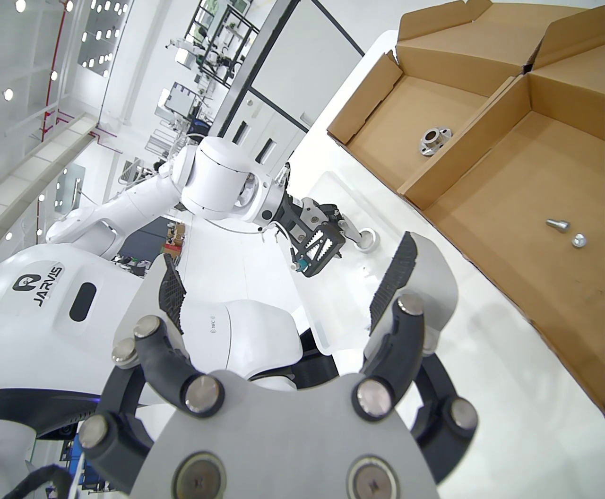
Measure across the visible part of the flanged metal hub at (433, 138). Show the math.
Physical span ≈ 5.6 cm
Opposite edges: (420, 152), (445, 128)
Span in pixels = sqrt((445 - 420)^2 + (152 - 128)^2) = 35 px
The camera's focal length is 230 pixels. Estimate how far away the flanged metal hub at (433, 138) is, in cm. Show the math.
Depth = focal length * physical span / span in pixels = 230 * 5.6 / 35 = 36.8 cm
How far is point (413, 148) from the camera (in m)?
0.425
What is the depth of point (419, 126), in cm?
42.8
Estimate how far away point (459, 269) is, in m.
0.308
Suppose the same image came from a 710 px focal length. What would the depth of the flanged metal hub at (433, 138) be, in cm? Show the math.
Depth = focal length * physical span / span in pixels = 710 * 5.6 / 35 = 113.6 cm
